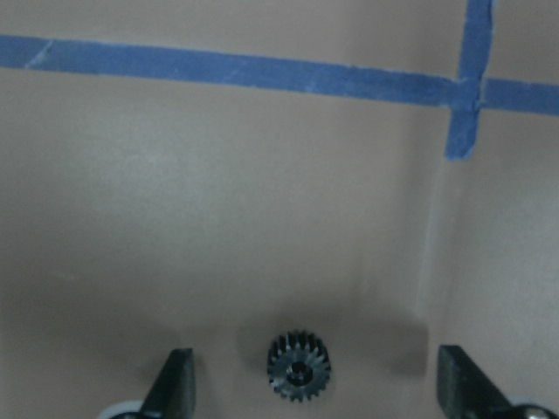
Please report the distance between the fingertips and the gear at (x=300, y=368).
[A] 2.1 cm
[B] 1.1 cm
[A]
